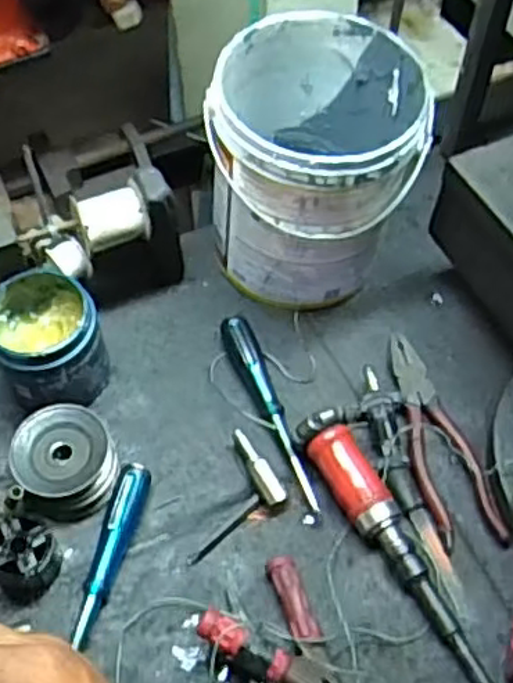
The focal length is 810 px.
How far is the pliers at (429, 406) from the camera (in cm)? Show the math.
Opposite edges: (394, 334), (508, 544)
Real size parallel to the image plane ≈ 19.9 cm
Size in the image = √((508 - 394)² + (544 - 334)²) = 239 px
Distance from the camera = focal length × real size / size in the image = 810 × 19.9 / 239 = 67.4 cm
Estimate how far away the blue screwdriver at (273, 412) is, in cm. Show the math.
Opposite edges: (228, 317), (316, 520)
Real size parallel to the image plane ≈ 19.1 cm
Size in the image = √((316 - 228)² + (520 - 317)²) = 221 px
Distance from the camera = focal length × real size / size in the image = 810 × 19.1 / 221 = 70.0 cm
